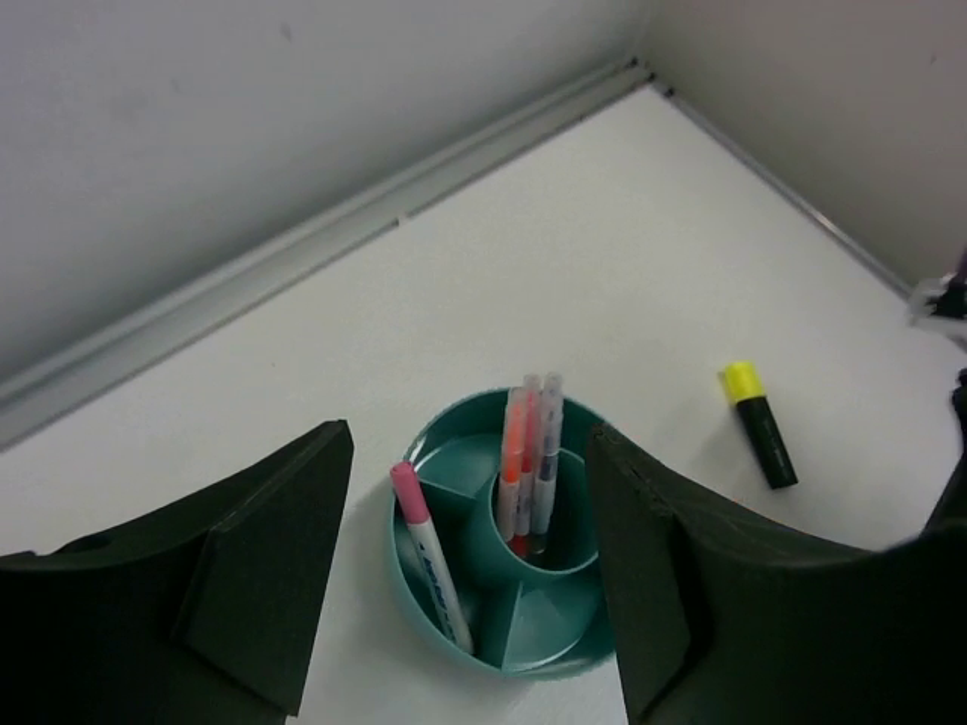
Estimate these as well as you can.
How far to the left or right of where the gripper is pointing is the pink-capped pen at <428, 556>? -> 2.3 cm to the left to line up with the pink-capped pen at <428, 556>.
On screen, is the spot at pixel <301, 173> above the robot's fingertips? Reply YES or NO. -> YES.
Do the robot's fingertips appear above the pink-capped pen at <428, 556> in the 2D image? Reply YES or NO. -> YES.
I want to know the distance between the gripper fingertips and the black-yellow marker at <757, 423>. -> My estimate: 39.0 cm.
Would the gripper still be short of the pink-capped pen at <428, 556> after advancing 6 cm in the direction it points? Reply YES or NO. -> NO.
